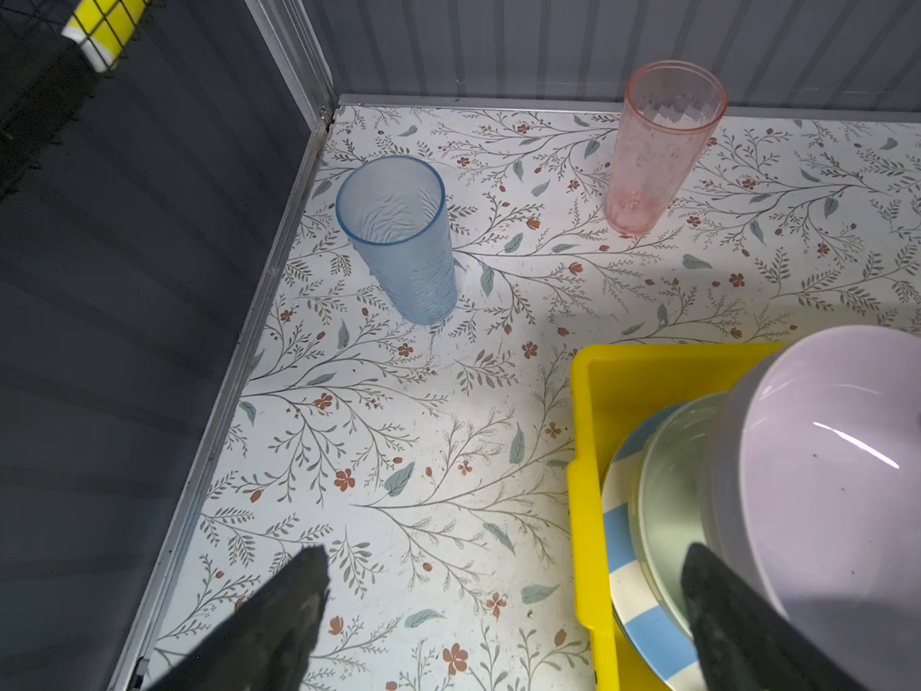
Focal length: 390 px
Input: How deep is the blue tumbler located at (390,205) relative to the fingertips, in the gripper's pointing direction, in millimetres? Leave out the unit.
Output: 302
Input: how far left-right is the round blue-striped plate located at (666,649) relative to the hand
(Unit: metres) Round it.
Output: right by 0.11
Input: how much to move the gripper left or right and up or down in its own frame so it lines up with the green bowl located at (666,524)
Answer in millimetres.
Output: right by 100; down by 102
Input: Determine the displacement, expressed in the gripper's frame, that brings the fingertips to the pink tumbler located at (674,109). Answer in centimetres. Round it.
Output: right by 17; up by 11; forward by 36
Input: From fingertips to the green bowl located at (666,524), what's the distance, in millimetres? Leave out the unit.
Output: 173
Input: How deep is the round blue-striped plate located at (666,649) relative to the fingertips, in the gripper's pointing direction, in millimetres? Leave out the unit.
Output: 83
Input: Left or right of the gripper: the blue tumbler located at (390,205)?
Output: left
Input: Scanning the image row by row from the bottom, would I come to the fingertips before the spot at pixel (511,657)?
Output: no
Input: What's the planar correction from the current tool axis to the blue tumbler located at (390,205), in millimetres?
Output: left by 94; up by 37
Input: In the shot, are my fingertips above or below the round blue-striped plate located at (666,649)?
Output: above
